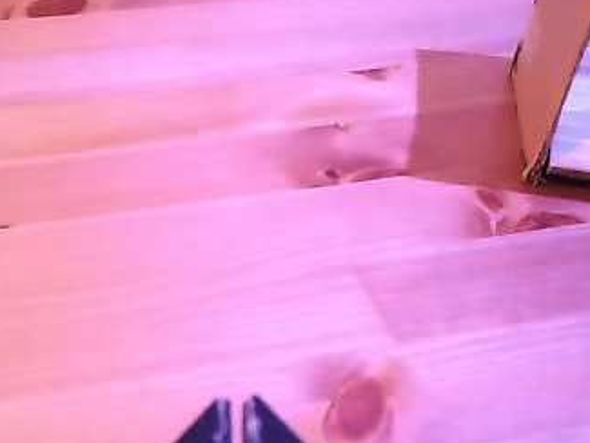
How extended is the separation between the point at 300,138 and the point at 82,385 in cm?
16.4

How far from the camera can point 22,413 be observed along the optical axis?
0.253 metres

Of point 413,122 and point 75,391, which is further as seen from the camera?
point 413,122

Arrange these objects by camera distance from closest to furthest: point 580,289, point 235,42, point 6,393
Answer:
point 6,393
point 580,289
point 235,42

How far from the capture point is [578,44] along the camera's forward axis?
1.053 ft

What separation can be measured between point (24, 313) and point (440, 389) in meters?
0.146

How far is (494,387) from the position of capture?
0.279m

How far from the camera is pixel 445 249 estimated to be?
0.329m

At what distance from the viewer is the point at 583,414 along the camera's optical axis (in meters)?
0.274

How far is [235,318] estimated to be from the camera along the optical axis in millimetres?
291

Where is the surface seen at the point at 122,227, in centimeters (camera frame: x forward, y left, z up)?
(32.3, 6.9, -0.2)

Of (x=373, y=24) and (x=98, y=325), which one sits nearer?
(x=98, y=325)

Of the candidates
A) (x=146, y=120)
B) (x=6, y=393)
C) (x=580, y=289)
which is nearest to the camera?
(x=6, y=393)

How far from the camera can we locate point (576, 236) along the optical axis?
34.1 cm

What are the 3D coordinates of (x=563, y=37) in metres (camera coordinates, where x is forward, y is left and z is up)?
(0.343, -0.105, 0.073)

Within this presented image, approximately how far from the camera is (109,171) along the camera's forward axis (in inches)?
13.74

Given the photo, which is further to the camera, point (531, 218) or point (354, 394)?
point (531, 218)

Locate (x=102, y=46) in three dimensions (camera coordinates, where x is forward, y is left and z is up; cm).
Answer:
(42.6, 10.1, 9.3)

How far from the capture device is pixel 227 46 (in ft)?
1.425

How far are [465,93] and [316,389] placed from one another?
0.658ft

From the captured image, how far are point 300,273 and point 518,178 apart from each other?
0.375ft

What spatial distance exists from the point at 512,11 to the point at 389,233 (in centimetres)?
20.9

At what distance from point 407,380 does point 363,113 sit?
0.519 feet
